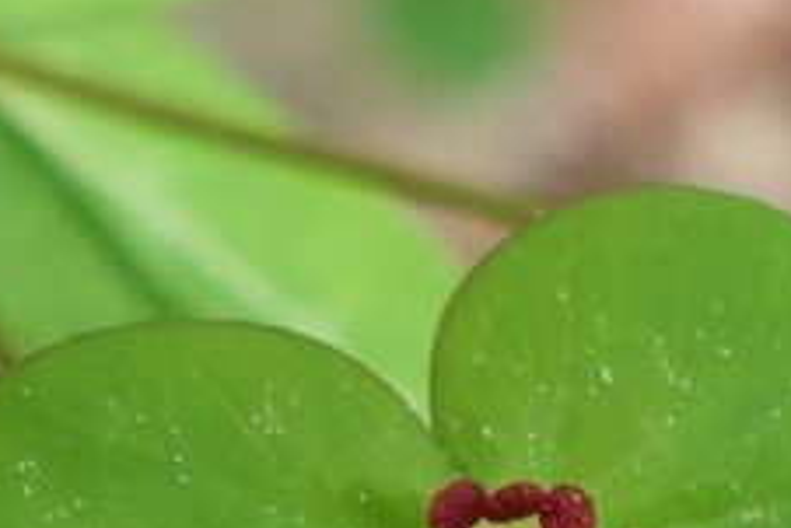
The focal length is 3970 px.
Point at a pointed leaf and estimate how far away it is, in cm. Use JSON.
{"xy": [232, 208], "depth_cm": 12.3}
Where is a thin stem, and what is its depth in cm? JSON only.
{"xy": [208, 124], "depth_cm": 10.6}
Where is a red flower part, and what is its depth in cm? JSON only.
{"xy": [512, 505], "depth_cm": 8.3}
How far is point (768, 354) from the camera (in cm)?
8.6
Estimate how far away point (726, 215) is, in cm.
8.6
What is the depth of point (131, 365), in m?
0.083
